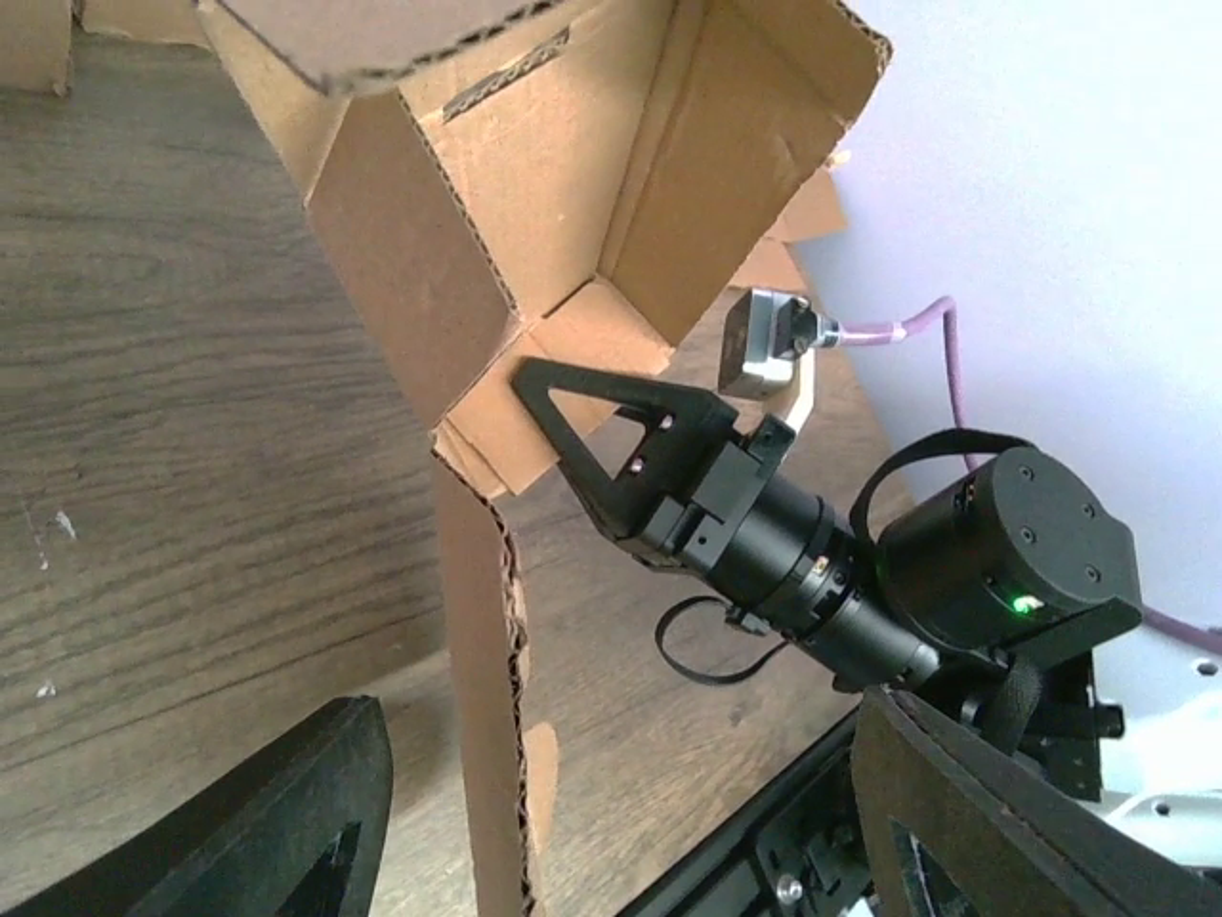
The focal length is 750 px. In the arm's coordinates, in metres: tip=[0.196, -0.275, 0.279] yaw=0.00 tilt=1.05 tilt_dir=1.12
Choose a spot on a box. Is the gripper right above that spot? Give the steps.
Box: at (548, 180)
Spot straight below the gripper: (211, 807)
Error right in the picture ≈ 0.022 m
Error up in the picture ≈ 0.170 m
Picture right, in the arm's axes = (cos(yaw), sin(yaw)) = (cos(0.00), sin(0.00)) = (1.000, 0.000)
Picture up, in the arm's axes = (-sin(yaw), cos(yaw)) = (0.000, 1.000)
Move = error right × picture right + error up × picture up = 0.022 × (1.000, 0.000) + 0.170 × (0.000, 1.000) = (0.022, 0.170) m
Goal = tip + move = (0.196, -0.275) + (0.022, 0.170) = (0.218, -0.105) m
Length of the move = √(0.022² + 0.170²) = 0.171 m
Lined up (within 0.02 m)? 0.171 ≥ 0.02, so no
